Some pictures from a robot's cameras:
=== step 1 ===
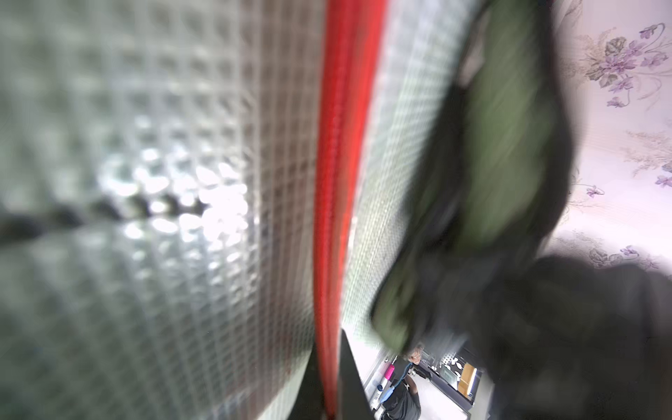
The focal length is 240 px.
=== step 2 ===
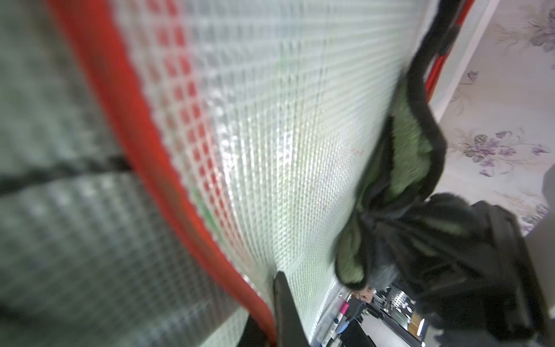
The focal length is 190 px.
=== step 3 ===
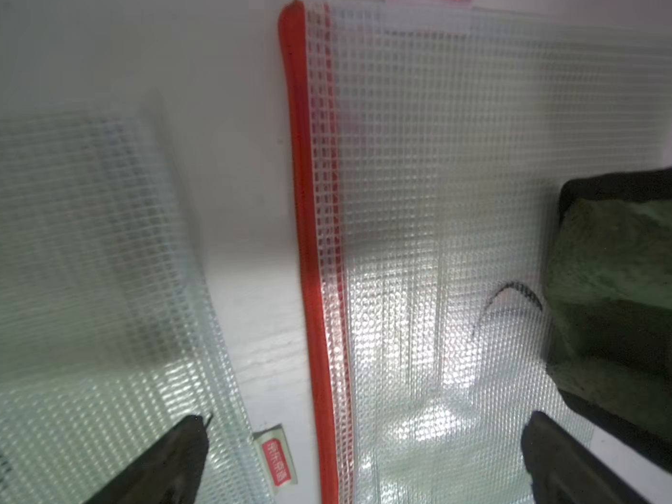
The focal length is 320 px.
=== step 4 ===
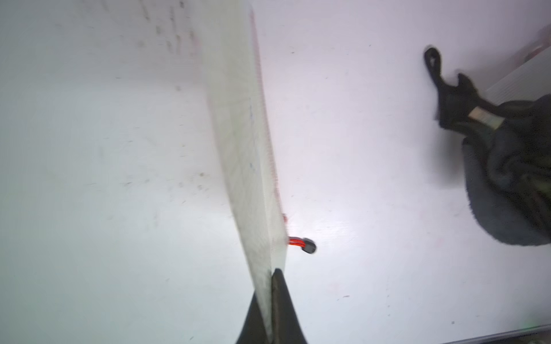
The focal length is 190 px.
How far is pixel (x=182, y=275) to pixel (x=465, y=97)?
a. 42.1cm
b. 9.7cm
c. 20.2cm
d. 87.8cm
a
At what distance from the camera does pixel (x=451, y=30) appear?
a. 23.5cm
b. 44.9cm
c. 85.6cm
a
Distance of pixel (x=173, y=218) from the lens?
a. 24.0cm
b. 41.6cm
a
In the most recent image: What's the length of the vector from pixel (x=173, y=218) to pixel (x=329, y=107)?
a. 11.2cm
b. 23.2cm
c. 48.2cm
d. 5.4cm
b
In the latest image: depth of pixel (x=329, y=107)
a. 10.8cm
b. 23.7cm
b
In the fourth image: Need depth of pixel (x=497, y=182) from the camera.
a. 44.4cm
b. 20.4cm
b
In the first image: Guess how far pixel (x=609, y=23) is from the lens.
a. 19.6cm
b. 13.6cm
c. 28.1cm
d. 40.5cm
d
